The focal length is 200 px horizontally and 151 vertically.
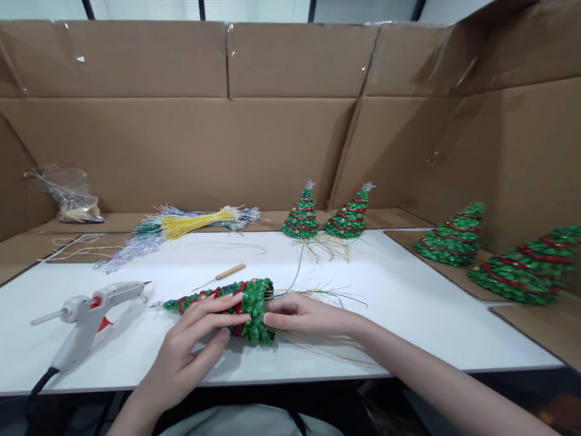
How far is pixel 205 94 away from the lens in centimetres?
49.0

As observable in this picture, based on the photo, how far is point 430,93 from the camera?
2.109 ft

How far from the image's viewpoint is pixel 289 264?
44.9cm

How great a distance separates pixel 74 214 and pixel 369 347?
0.80 meters

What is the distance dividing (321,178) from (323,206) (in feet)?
0.43

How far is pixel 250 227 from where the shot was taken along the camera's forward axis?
0.59 metres

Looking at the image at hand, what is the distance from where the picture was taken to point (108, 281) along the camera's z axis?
0.32 metres

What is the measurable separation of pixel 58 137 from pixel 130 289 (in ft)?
2.07

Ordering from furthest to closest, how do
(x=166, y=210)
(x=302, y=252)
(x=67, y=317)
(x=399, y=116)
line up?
(x=399, y=116) → (x=166, y=210) → (x=302, y=252) → (x=67, y=317)

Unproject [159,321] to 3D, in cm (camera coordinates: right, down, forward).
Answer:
(-19.7, 21.0, 27.0)

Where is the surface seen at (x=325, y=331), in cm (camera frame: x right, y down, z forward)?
(3.8, 17.4, 24.7)

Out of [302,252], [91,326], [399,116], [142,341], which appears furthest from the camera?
[399,116]

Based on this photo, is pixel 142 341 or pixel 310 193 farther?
pixel 310 193

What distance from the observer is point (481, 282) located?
1.498ft

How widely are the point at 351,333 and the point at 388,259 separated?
0.31 metres

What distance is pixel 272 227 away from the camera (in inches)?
23.89

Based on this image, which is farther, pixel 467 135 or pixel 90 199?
pixel 467 135

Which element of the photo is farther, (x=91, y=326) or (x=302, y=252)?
(x=302, y=252)

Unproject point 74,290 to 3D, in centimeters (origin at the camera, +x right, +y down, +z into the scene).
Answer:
(-38.6, 17.4, 28.4)

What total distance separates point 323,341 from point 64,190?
86.5 centimetres

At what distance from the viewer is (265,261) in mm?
448

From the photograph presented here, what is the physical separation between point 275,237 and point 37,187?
2.435ft

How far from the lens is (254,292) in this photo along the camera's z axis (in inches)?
9.86
